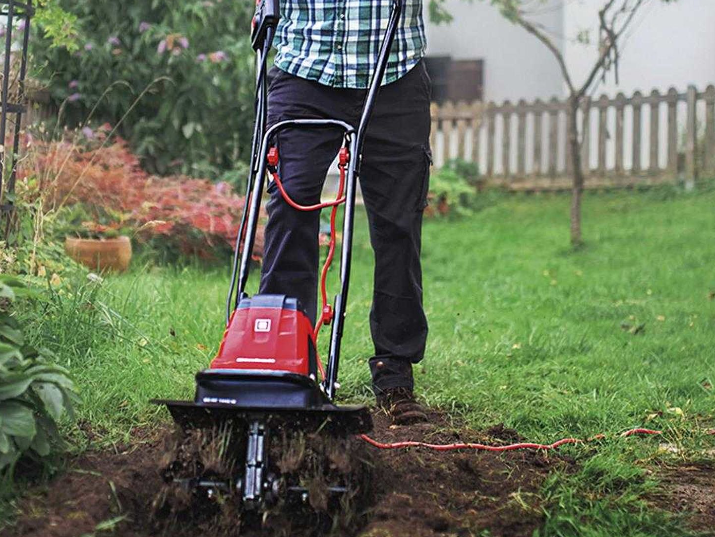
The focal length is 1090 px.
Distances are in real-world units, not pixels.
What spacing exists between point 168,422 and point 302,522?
3.04 ft

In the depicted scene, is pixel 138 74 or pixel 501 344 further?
pixel 138 74

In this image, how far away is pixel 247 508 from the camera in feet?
8.31

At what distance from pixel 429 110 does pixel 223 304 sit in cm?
196

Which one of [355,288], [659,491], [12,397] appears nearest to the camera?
[12,397]

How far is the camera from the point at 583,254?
822 centimetres

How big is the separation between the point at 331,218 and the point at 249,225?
13.7 inches

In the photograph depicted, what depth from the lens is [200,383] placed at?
8.50ft

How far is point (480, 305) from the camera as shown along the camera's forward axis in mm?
6164

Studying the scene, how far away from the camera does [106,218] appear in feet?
22.0

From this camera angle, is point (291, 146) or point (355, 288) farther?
point (355, 288)

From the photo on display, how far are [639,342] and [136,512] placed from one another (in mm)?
3149

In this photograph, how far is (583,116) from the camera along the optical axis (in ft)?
33.1

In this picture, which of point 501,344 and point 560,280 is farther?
point 560,280

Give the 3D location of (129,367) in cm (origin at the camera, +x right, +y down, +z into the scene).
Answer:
(-79, 34, 377)

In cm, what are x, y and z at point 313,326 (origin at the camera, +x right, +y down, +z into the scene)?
(-14, 18, 343)

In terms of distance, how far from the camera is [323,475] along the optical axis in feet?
8.39

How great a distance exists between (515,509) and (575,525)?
0.51ft

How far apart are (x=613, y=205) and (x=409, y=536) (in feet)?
28.5

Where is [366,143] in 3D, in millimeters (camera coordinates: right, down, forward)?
(28, -413, 3608)

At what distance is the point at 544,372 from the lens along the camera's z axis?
457 centimetres

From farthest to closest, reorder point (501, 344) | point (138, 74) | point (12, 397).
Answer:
point (138, 74) > point (501, 344) > point (12, 397)

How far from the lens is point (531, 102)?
41.1 feet
